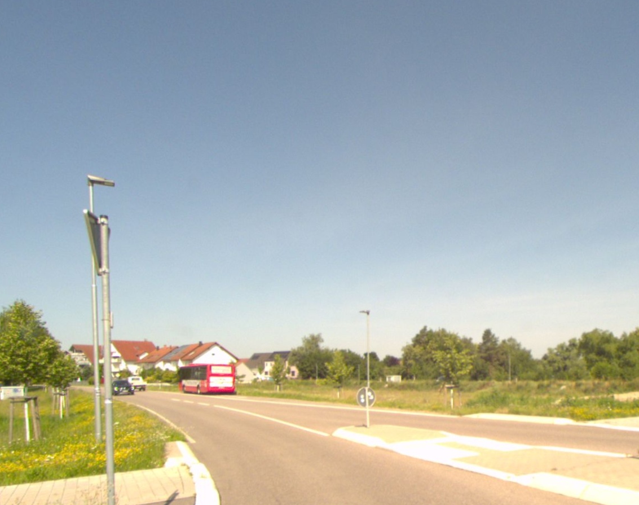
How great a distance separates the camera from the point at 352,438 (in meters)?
13.2

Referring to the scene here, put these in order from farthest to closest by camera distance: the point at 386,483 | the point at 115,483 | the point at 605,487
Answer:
the point at 115,483 > the point at 386,483 > the point at 605,487

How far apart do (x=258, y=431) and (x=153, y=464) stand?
7.29m

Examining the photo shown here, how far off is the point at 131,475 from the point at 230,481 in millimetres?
2016

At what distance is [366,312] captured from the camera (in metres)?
28.4

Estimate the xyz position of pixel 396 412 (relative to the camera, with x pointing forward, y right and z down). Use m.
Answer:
(21.44, 3.30, 6.79)

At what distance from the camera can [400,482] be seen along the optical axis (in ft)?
25.6

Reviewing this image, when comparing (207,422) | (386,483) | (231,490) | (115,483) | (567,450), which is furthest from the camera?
(207,422)

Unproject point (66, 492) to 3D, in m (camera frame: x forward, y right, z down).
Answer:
(8.91, -4.08, 3.94)

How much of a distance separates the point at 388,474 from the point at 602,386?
63596 mm

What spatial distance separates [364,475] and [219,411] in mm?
21451

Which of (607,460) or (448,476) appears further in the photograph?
(607,460)

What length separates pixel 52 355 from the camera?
18.3 meters

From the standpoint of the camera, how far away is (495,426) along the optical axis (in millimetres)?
15959

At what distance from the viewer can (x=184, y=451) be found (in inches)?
519

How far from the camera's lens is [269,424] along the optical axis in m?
19.8

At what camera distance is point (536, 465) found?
863 centimetres

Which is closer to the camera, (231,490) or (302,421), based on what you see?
(231,490)

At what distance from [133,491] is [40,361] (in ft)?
33.5

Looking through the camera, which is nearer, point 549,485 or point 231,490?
point 549,485

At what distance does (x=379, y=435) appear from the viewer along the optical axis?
43.7 ft

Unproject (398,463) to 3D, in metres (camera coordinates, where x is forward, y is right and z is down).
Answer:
(9.59, 1.52, 4.11)

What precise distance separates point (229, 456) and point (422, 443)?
4.62m
